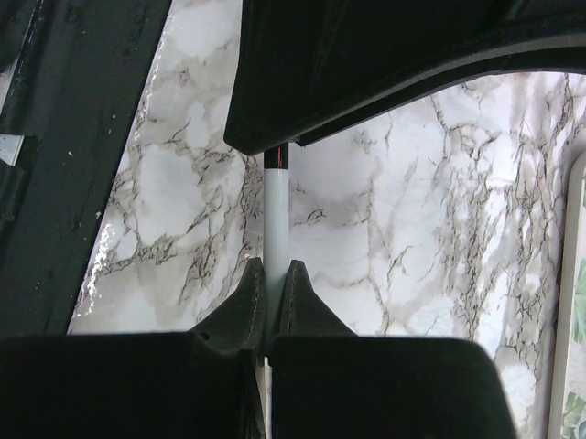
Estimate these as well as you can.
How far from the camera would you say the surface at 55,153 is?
19.6cm
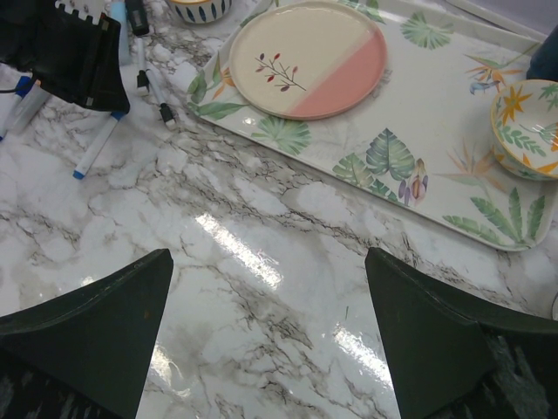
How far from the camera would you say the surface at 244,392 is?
31.7cm
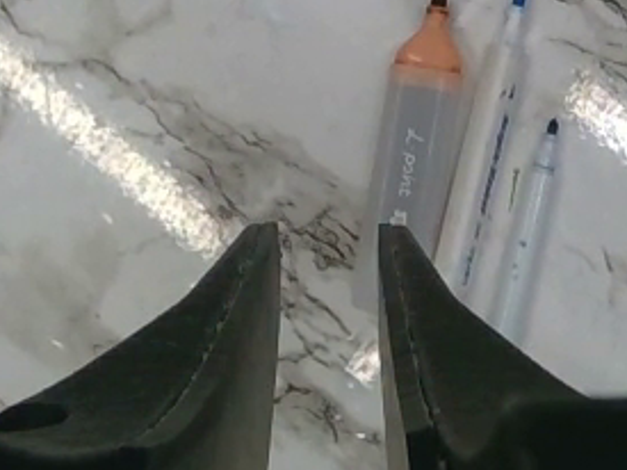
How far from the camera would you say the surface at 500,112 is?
27.3cm
